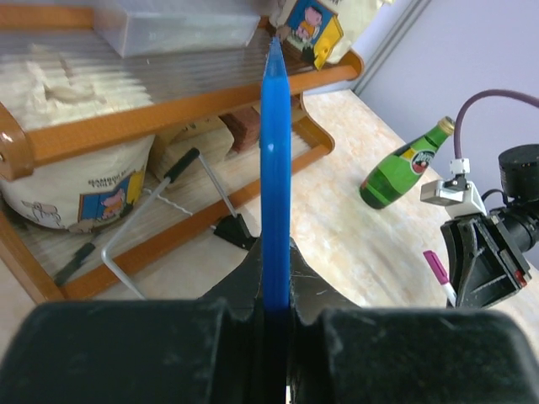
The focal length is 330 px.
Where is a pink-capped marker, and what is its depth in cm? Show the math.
Position in the image: (440, 273)
Endpoints: (427, 250), (455, 300)
Size in pixels = sqrt((455 - 427)^2 + (300 - 250)^2) = 57 px
Physical size: about 6.8 cm
Depth = focal length * physical size / size in pixels = 330 * 6.8 / 57 = 39.4 cm
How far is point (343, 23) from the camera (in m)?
0.398
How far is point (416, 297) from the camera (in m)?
0.497
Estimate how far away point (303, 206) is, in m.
0.507
